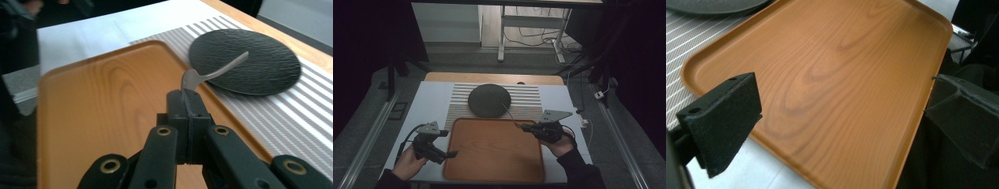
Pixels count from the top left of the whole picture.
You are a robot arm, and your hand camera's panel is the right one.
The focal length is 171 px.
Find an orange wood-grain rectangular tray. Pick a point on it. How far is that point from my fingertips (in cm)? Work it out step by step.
Where the fingertips would meet: pixel (840, 87), depth ≈ 10.8 cm
Orange wood-grain rectangular tray: pixel (831, 79), depth ≈ 22.8 cm
Forward = object depth - fingertip depth = 22.8 - 10.8 = 12.0 cm
Right of the fingertips ≈ -0.6 cm
Down from the fingertips ≈ -1.6 cm
Straight-line distance = sqrt(forward^2 + right^2 + down^2) = sqrt(12.0^2 + (-0.6)^2 + (-1.6)^2) = 12.1 cm
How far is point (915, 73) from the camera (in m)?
0.264
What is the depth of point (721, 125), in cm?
6.2
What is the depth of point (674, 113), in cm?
17.5
